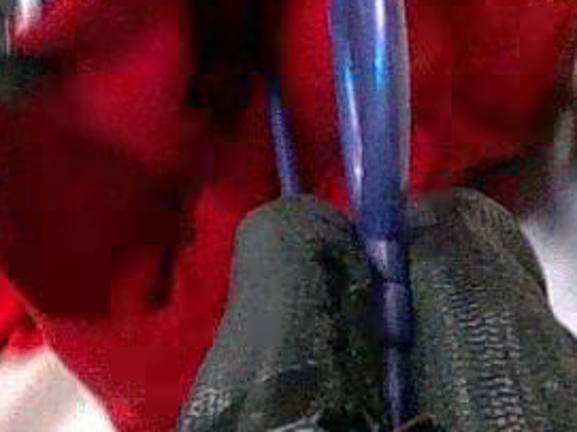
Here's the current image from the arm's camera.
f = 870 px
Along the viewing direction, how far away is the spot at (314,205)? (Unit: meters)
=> 0.087
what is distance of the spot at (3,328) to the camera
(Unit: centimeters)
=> 50.0
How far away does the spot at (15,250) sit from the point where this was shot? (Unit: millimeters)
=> 229
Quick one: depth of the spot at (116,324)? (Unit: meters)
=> 0.254
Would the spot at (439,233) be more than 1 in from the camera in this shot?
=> Yes.
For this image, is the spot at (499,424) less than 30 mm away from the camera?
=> No.
